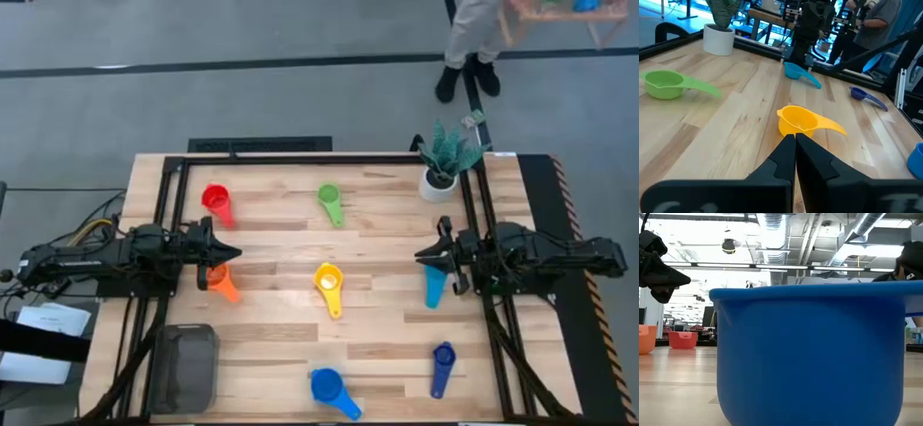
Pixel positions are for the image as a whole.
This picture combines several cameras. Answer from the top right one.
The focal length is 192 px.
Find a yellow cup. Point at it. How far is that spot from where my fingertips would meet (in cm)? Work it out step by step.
Where the fingertips would meet: at (794, 142), depth ~ 11.0 cm
Yellow cup: at (800, 120), depth ~ 36.1 cm
Ahead = object depth - fingertip depth = 36.1 - 11.0 = 25.1 cm
Right of the fingertips ~ 3.4 cm
Down from the fingertips ~ 0.3 cm
Straight-line distance = sqrt(ahead**2 + right**2 + down**2) = sqrt(25.1**2 + 3.4**2 + 0.3**2) = 25.3 cm
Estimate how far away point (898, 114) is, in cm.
59.5
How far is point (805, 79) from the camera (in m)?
0.643
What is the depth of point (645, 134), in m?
0.265
